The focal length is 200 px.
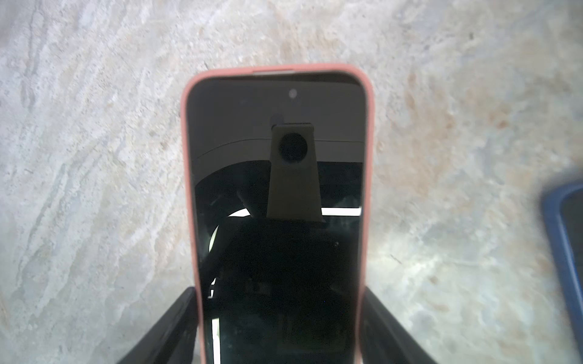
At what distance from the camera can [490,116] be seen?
0.386 ft

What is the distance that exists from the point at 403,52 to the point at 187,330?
178mm

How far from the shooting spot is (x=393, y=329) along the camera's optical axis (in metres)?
0.066

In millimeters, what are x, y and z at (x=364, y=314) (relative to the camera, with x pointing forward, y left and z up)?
(82, -35, -50)

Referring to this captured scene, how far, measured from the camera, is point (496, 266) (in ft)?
0.397

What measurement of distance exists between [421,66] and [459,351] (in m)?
0.166

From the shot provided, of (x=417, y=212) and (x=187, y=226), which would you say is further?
(x=187, y=226)

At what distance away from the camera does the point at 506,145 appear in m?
0.117

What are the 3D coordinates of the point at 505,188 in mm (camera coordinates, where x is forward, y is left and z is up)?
(118, -133, -3)

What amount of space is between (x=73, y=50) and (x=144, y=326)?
230 mm

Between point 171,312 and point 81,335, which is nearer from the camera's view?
point 171,312

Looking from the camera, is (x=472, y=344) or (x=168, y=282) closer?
(x=472, y=344)

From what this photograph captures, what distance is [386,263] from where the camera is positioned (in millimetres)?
133

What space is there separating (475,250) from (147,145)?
237 mm

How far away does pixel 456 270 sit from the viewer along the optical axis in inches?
4.92

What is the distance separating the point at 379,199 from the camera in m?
0.132

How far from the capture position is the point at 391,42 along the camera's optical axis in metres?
0.126

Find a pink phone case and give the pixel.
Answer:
(186, 189)
